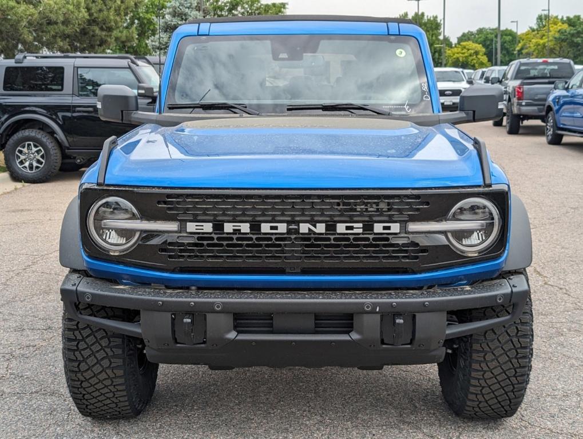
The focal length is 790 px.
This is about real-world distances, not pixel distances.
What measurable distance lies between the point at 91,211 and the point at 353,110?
178cm

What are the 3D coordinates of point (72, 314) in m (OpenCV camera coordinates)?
(-0.92, 0.40, 3.33)

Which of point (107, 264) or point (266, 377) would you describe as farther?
point (266, 377)

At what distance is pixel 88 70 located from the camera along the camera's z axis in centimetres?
1293

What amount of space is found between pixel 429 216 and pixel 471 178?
0.25m

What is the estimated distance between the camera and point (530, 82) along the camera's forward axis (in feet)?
64.0

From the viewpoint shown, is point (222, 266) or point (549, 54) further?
point (549, 54)

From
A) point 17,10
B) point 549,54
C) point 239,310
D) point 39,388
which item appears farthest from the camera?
point 549,54

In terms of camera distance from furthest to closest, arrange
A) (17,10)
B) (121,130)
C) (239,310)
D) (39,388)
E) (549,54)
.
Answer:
(549,54) > (17,10) > (121,130) > (39,388) > (239,310)

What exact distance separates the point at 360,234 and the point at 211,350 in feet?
2.49

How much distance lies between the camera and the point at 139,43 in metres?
41.1

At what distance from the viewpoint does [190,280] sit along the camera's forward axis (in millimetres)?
3221

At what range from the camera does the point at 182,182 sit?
317 cm

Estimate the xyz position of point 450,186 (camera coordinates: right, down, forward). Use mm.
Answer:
(642, -133, 3203)

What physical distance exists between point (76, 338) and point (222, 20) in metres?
2.43

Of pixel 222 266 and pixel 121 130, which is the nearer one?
pixel 222 266

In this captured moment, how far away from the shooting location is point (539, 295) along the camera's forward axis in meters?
5.97

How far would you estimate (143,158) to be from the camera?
11.1 ft

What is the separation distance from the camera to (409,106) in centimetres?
457

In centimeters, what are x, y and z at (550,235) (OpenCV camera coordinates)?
(267, 17, 819)

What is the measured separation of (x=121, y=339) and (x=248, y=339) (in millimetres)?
699

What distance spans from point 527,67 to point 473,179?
744 inches

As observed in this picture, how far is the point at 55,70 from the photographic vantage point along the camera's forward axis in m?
12.9
